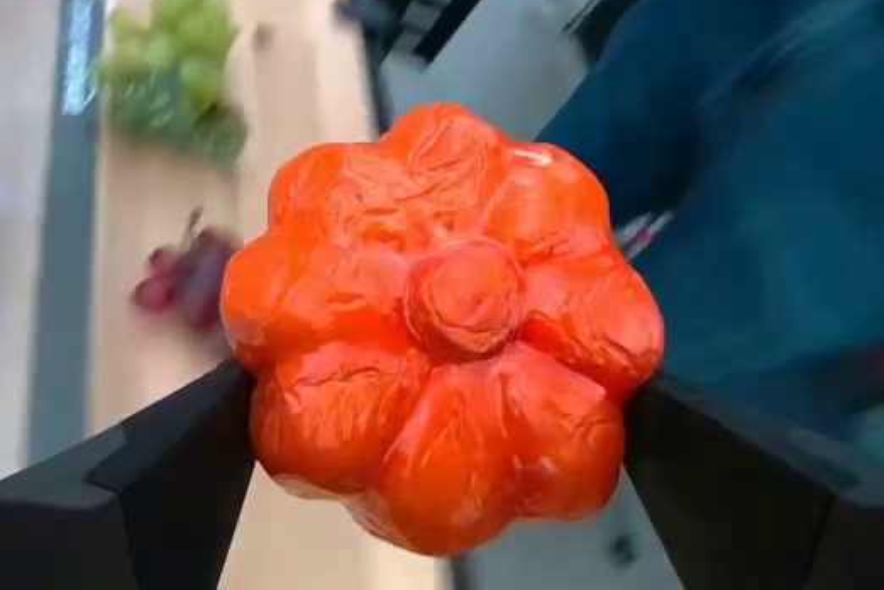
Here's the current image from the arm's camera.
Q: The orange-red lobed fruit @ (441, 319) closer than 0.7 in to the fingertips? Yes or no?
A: No
